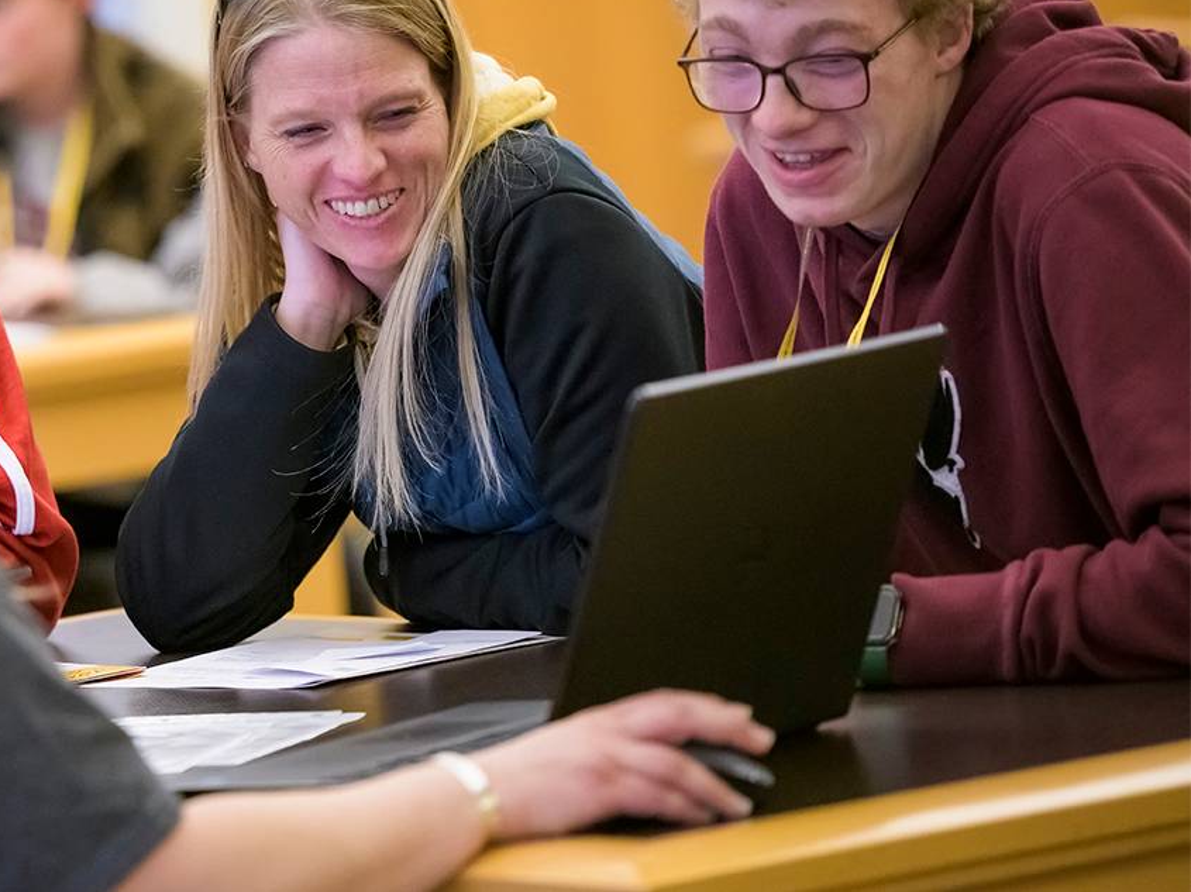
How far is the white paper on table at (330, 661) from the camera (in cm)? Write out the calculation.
Edges: (121, 679), (550, 640)
True size ≈ 25.2 cm
Size in the image = √((550 − 121)² + (679 − 640)²) = 431 px
Focal length ≈ 6400 px
Depth = focal length × true size / size in the image = 6400 × 25.2 / 431 = 374.2 cm
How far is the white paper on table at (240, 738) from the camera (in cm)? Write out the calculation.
Edges: (121, 727), (363, 716)
True size ≈ 13.3 cm
Size in the image = √((363 − 121)² + (727 − 716)²) = 242 px
Depth = focal length × true size / size in the image = 6400 × 13.3 / 242 = 351.7 cm
